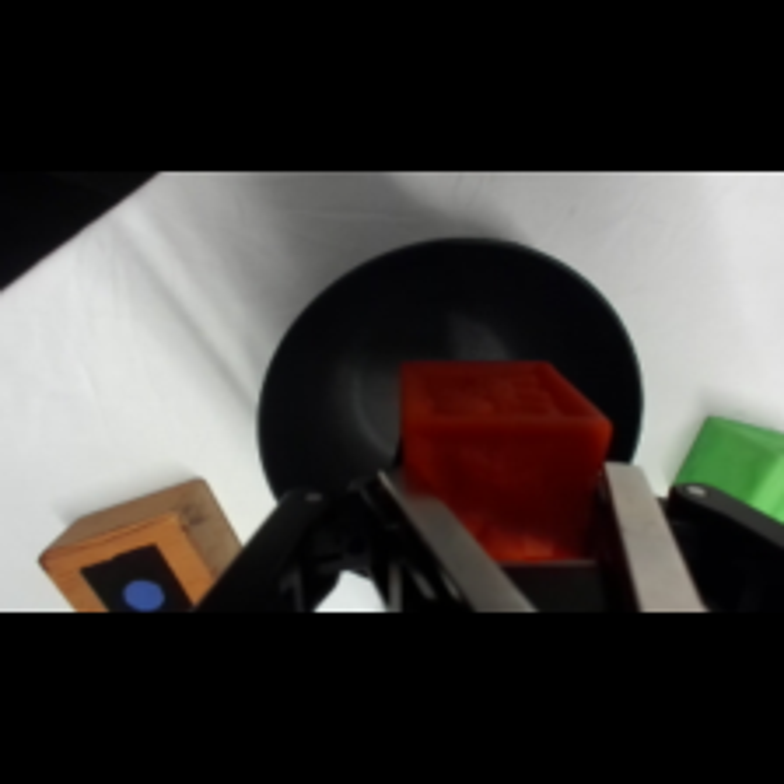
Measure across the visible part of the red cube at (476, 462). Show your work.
Actual size ~ 5.0 cm
Edges: (404, 462), (600, 462)
Apparent size = 600 - 404 = 196 px
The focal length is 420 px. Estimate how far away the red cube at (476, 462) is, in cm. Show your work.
Depth = focal length * actual size / apparent size = 420 * 5.0 / 196 = 10.7 cm
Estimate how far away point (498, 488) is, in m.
0.111
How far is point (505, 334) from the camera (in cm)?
23.1
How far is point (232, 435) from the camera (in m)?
0.253
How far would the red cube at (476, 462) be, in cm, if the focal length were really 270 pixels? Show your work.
Depth = focal length * actual size / apparent size = 270 * 5.0 / 196 = 6.9 cm
